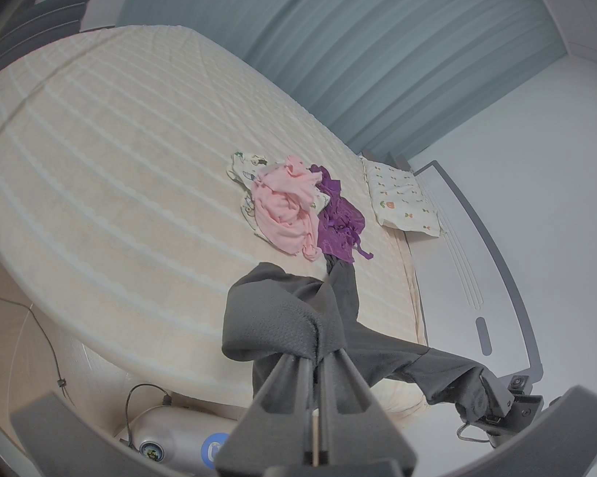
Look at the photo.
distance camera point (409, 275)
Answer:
Somewhere near 33.8 inches.
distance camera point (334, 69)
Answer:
Somewhere near 43.8 inches.
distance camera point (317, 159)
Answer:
Somewhere near 32.0 inches.
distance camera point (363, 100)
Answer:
Somewhere near 49.1 inches.
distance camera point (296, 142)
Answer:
Somewhere near 30.1 inches.
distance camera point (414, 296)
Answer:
Somewhere near 30.9 inches.
